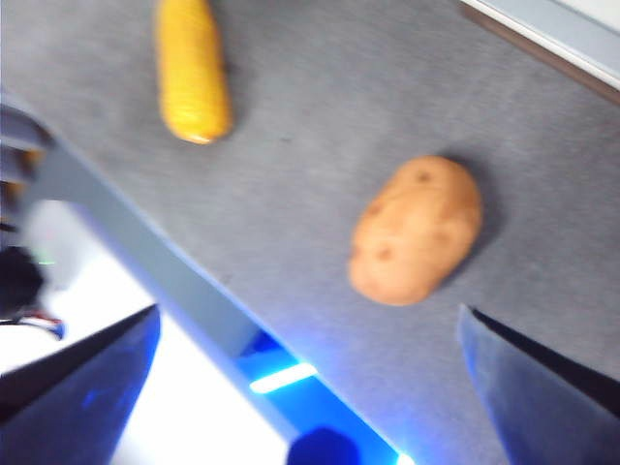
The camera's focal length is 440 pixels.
What's your best estimate of how long the potato is? Say it as you would aloud.
nine centimetres

10 centimetres wide hole, the potato pass or not
Write 1 for yes and 0 for no.
1

Which lies at a shorter distance from the camera: the potato or the yellow corn cob?
the potato

